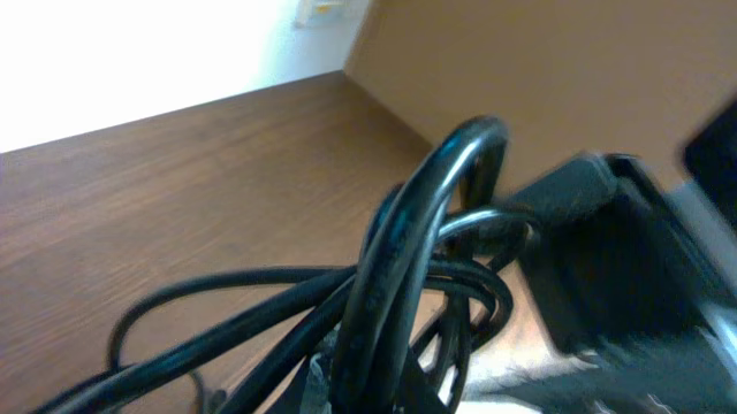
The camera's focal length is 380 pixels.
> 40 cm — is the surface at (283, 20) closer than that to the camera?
nope
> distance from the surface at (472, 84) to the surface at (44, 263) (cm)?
~78.5 cm
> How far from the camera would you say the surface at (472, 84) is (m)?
~0.818 m
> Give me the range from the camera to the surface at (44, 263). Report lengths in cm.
~39.1 cm
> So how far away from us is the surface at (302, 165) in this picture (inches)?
~26.1 in
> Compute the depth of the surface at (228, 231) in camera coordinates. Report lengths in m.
~0.511 m
